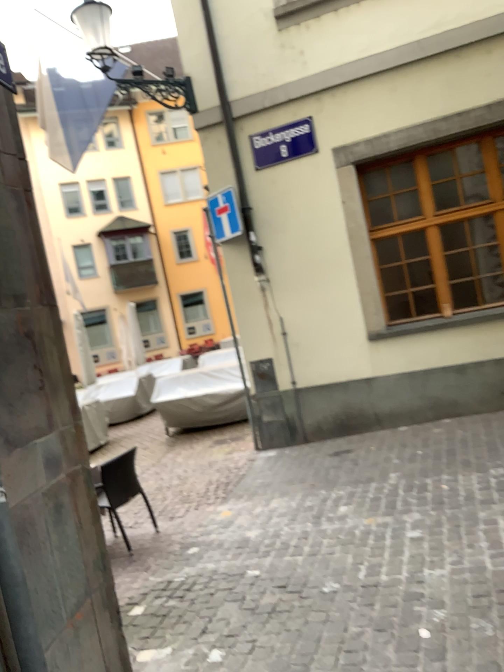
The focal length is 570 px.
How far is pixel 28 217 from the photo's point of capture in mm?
2426

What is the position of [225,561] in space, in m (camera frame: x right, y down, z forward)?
(-0.19, 1.58, 3.93)

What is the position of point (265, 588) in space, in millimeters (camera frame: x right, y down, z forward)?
(73, 1517, 3383)

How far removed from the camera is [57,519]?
226cm

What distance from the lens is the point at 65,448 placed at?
94.3 inches

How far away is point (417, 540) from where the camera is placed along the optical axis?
11.6ft

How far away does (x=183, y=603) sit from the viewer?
3447mm

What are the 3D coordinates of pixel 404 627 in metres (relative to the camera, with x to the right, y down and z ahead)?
(0.71, 1.38, 2.66)

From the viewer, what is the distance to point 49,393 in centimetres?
237

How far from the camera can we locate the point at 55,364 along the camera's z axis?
245cm

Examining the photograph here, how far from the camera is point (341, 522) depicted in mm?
4141

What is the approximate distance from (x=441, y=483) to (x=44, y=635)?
328 cm

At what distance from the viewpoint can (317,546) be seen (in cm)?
382

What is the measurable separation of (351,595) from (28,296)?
7.39 feet
